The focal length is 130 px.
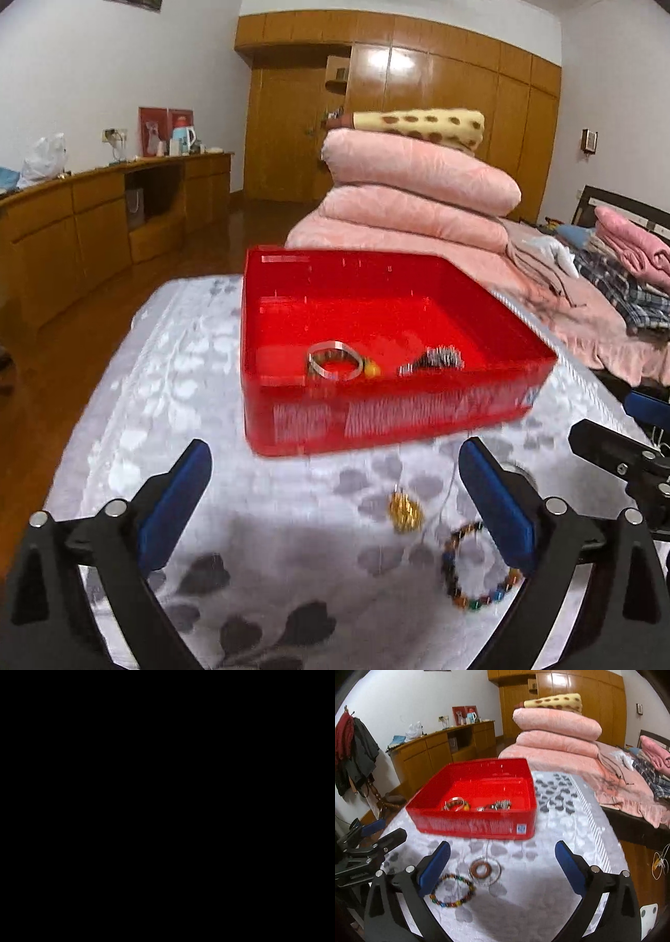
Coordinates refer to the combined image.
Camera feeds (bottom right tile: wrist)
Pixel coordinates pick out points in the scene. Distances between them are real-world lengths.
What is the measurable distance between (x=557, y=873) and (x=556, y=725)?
2.852 feet

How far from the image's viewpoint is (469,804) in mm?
309

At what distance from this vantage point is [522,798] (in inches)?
12.09

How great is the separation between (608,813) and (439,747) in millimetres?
1962

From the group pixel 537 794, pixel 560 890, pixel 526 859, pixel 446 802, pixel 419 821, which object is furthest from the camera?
pixel 537 794

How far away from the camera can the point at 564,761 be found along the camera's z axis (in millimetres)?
672

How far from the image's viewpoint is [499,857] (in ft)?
0.628

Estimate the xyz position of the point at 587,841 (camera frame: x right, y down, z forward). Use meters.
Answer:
(0.153, 0.061, 0.192)

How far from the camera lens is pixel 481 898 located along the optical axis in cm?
14.0

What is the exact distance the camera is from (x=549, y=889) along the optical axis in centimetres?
14.1

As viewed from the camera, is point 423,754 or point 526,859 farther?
point 423,754

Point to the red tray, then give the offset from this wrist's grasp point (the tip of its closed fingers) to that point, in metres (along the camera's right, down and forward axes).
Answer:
[524,795], offset (0.053, -0.065, 0.187)

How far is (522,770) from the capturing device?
0.366 metres

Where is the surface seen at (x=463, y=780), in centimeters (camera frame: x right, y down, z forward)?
(-12.8, -8.9, 40.3)

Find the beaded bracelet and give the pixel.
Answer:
[452, 890]

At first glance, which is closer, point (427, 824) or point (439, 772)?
point (427, 824)

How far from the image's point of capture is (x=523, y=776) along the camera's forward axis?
37.4 cm

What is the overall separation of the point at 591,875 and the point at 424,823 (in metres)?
0.260

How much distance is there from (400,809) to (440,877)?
1529mm
